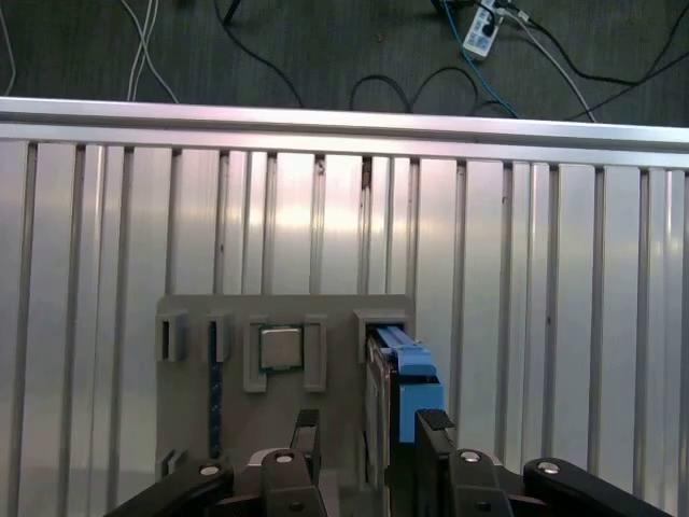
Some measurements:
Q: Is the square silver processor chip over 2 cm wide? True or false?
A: True.
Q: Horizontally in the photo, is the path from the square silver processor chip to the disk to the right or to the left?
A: Right.
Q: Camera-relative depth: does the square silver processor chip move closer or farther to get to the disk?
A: Closer.
